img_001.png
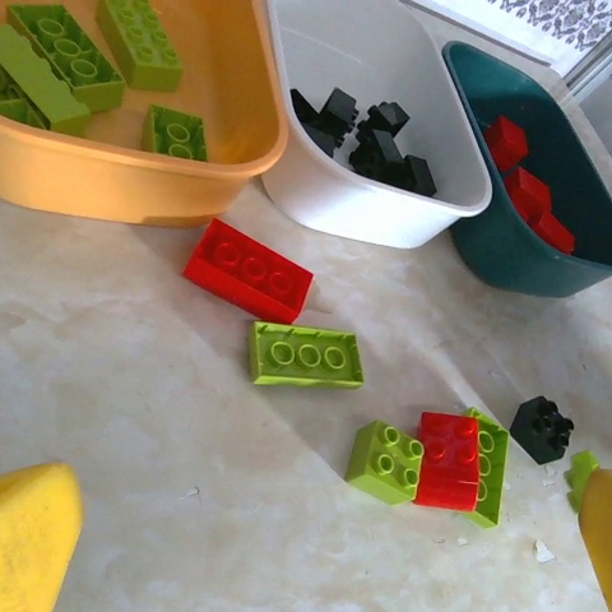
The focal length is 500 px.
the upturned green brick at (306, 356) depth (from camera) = 27.5 cm.
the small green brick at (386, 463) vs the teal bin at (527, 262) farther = The teal bin.
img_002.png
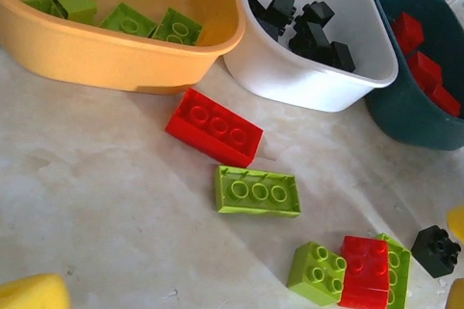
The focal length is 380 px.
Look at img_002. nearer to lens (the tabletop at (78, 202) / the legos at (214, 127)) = The tabletop.
